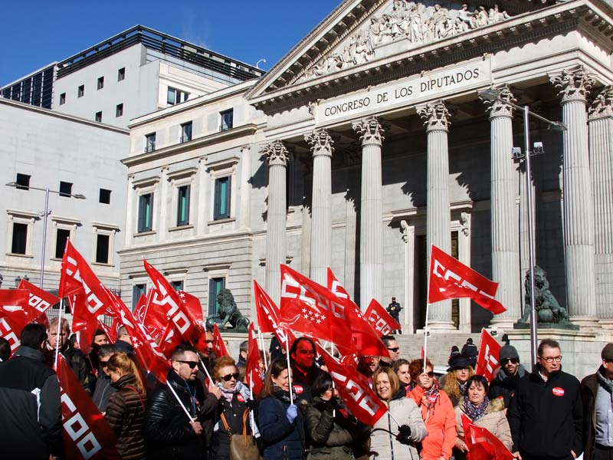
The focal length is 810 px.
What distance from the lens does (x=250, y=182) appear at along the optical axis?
4253 cm

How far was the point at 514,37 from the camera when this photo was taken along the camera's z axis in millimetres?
28578

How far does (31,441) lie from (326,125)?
2988cm

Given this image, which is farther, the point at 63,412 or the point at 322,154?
the point at 322,154

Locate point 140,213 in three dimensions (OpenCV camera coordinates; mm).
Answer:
(-10161, -1009, 49406)

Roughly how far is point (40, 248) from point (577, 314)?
38.0 meters

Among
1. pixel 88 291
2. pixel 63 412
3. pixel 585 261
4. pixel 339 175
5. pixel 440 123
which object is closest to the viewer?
pixel 63 412

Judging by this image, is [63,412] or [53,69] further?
[53,69]

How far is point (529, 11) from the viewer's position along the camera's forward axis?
92.3ft

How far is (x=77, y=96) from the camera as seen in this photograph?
71125mm

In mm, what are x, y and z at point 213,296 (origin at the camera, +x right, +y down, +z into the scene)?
(-5046, 3592, 43719)

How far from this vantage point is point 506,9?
29.0m

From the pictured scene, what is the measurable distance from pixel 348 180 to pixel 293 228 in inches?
149

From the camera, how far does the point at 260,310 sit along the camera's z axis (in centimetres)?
1230

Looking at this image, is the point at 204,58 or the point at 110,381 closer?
the point at 110,381

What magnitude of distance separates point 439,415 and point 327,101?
27360 mm

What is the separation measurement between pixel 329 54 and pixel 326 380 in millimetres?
28985

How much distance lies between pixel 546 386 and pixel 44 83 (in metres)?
77.7

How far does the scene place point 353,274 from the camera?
3678 centimetres

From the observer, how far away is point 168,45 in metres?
68.4

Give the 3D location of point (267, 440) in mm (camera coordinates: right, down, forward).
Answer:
(-369, 2008, 7699)

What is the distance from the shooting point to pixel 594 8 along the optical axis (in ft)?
87.9

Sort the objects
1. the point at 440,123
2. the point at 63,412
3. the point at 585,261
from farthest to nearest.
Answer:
the point at 440,123 → the point at 585,261 → the point at 63,412
